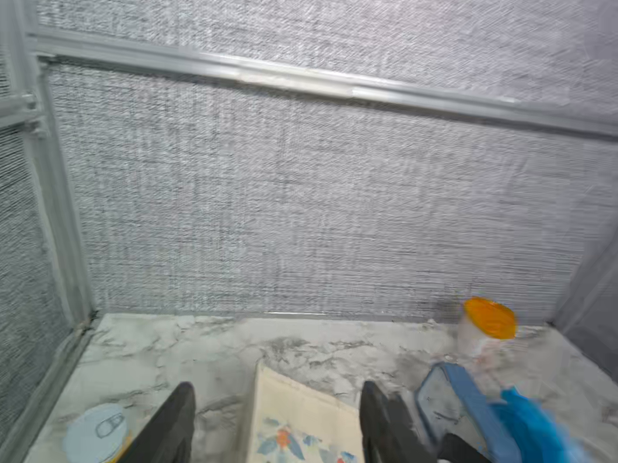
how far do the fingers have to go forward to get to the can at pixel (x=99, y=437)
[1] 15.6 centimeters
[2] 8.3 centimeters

[1] 15.6 centimeters

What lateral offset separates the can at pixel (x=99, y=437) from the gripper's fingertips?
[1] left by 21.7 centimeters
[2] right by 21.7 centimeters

[1] left by 21.7 centimeters

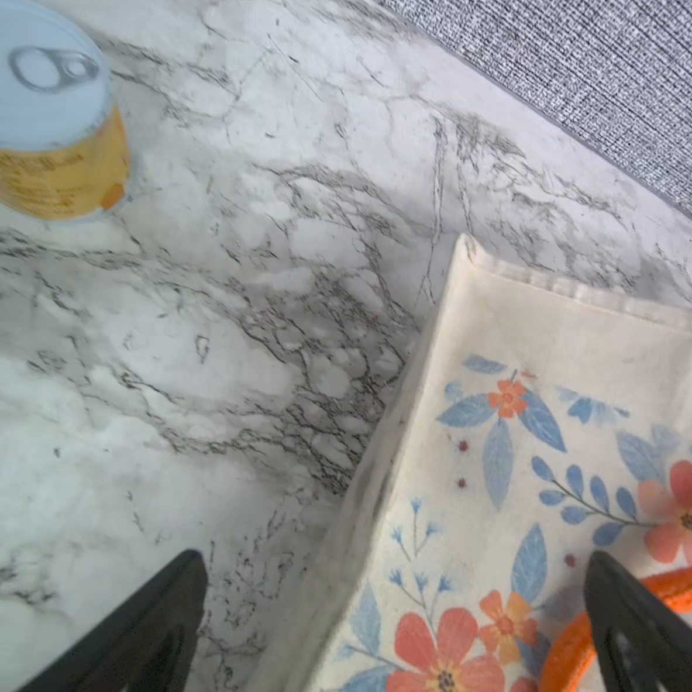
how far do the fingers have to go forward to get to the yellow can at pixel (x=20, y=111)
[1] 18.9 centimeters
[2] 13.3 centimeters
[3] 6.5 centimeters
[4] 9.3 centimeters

[2] 13.3 centimeters

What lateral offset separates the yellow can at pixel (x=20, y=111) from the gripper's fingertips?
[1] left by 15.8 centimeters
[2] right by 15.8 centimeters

[1] left by 15.8 centimeters

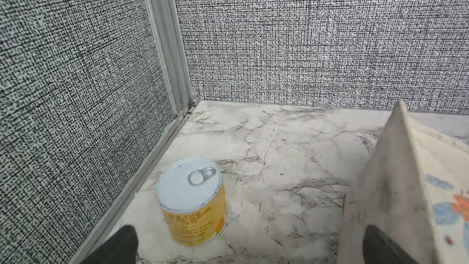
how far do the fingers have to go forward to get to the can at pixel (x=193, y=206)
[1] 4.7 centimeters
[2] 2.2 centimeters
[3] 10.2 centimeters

[3] 10.2 centimeters

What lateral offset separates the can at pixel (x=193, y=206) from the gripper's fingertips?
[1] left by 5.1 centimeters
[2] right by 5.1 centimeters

[1] left by 5.1 centimeters

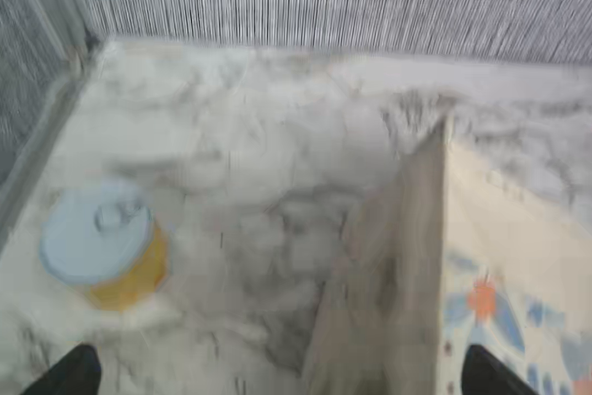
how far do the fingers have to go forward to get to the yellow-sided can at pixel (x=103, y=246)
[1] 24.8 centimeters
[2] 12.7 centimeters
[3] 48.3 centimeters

[2] 12.7 centimeters

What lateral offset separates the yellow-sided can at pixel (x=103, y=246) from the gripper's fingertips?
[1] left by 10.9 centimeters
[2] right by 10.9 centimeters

[1] left by 10.9 centimeters

